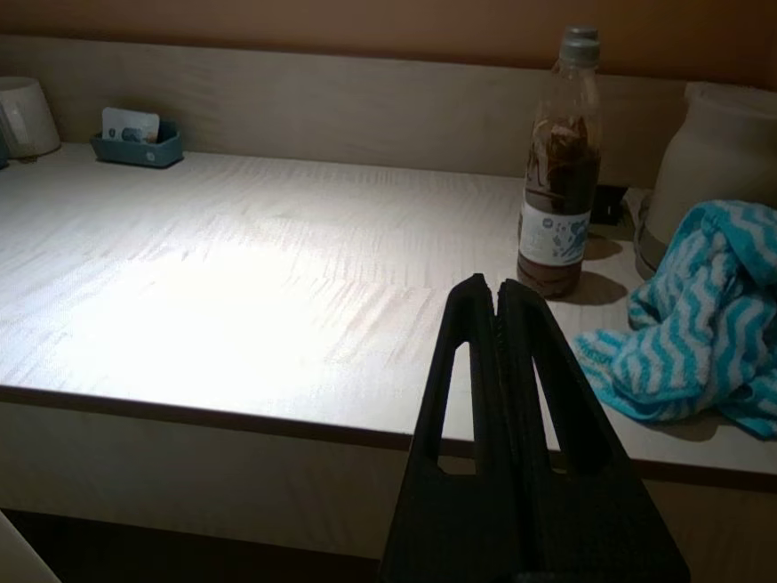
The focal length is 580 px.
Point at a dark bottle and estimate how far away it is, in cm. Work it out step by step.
Pixel: (564, 158)
Endpoints: (529, 156), (598, 166)
Size in pixels = sqrt((598 - 529)^2 + (166 - 156)^2) = 70 px
Physical size: about 6.3 cm
Depth = focal length * physical size / size in pixels = 580 * 6.3 / 70 = 52.2 cm
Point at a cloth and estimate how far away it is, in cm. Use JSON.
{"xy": [746, 326], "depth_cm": 42.8}
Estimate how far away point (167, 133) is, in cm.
84.9
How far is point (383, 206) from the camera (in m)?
0.752
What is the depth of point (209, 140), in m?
0.878
